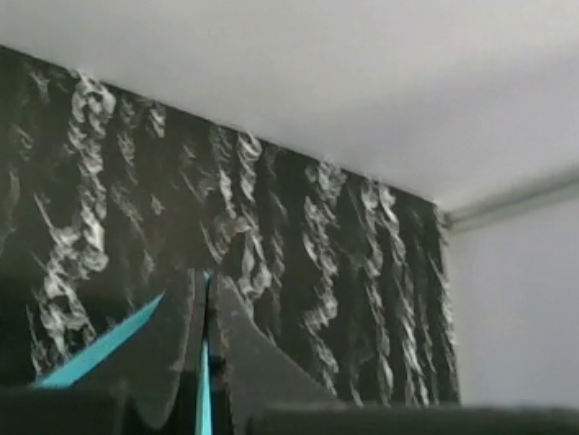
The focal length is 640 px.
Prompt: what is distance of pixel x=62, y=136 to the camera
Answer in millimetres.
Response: Its depth is about 637 mm.

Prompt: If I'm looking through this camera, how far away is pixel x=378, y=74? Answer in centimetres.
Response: About 70.9 cm from the camera.

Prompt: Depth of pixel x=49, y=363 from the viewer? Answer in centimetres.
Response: Close to 56.1 cm.

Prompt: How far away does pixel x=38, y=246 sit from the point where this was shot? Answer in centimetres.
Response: Maybe 58.6 cm.

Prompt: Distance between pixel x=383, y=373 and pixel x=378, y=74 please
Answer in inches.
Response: About 15.2 in, straight-line.

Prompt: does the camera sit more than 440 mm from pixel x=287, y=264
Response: yes

